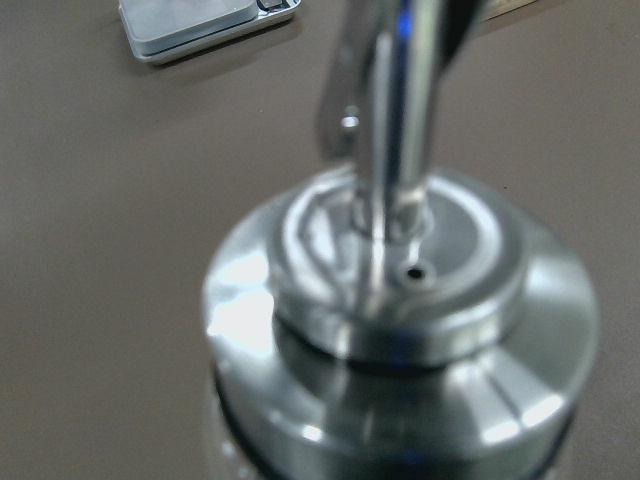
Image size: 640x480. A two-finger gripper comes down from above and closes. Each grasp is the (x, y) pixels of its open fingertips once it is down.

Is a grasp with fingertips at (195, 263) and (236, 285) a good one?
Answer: Yes

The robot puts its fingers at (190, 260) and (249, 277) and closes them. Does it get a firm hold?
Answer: Yes

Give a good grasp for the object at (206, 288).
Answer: [[202, 268], [232, 273]]

